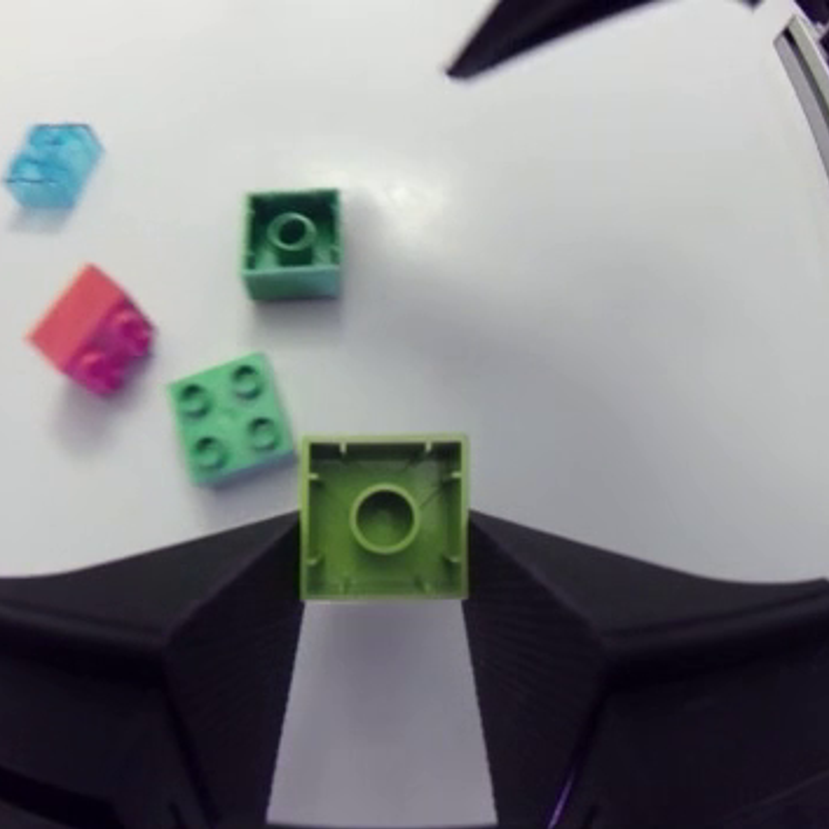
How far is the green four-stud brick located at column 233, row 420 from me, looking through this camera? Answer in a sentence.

It's roughly 14.7 cm from the lens.

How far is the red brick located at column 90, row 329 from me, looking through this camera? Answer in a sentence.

It's roughly 13.8 cm from the lens.

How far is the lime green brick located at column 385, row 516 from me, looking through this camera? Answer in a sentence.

It's roughly 9.6 cm from the lens.

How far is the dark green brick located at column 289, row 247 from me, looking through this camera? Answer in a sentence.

It's roughly 16.1 cm from the lens.

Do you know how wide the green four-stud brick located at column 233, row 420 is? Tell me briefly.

Just about 3.2 cm.

